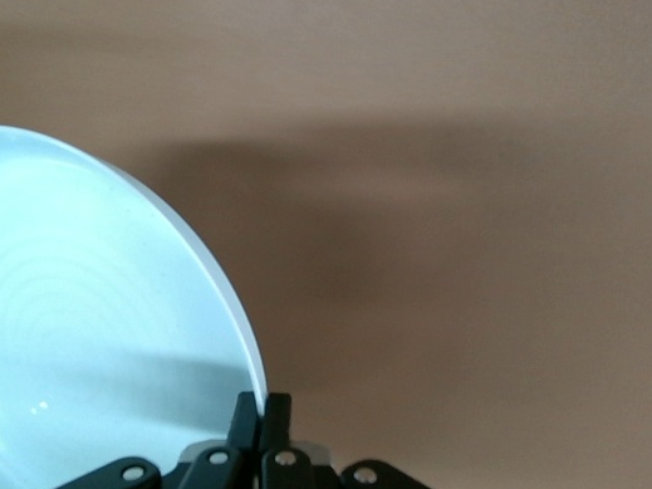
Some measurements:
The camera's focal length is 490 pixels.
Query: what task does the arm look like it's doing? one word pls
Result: Grasping
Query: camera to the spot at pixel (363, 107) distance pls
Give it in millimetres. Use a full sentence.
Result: The spot at pixel (363, 107) lies at roughly 302 millimetres from the camera.
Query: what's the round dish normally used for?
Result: Holding or serving food
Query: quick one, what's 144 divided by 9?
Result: 144 divided by 9 is 16.
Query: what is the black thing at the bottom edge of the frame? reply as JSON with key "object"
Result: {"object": "gripper"}
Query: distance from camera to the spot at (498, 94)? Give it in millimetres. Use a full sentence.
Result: Relative to the camera, the spot at (498, 94) sits at a depth of 295 millimetres.
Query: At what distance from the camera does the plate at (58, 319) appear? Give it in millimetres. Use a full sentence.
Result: The photo places the plate at (58, 319) at a depth of 189 millimetres.
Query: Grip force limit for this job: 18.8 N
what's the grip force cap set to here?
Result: The grip force limit is 18.8 N.
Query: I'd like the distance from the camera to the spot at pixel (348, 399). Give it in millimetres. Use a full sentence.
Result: The distance from the camera to the spot at pixel (348, 399) is 378 millimetres.
